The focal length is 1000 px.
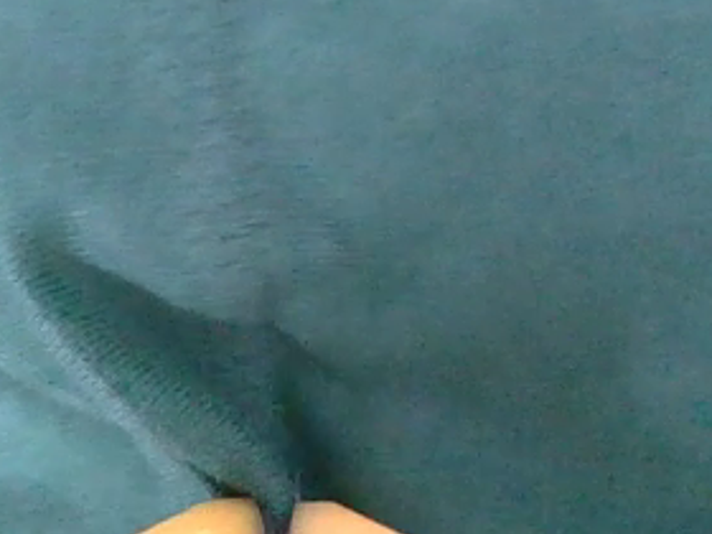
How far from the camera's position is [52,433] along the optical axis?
3.87 inches

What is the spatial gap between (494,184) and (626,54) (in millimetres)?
16

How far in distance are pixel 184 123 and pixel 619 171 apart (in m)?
0.040

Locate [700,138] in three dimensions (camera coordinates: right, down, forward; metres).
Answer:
(0.031, -0.012, 0.092)

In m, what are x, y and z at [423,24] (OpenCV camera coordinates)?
(0.006, -0.022, 0.091)

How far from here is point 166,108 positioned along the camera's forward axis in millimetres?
90

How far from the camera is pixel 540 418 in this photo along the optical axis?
0.097 meters

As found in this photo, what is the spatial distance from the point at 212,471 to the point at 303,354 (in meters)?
0.014

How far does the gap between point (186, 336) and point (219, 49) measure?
27 mm

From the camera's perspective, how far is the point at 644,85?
0.299 feet

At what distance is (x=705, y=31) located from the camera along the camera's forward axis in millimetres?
90

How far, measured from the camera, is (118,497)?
0.101 m

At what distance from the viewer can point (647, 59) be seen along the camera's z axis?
9.1 centimetres

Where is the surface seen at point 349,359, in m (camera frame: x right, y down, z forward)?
(-0.001, 0.009, 0.096)

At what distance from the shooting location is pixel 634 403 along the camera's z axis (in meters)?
0.096

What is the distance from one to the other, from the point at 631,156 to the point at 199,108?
1.56 inches

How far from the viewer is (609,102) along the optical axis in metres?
0.092
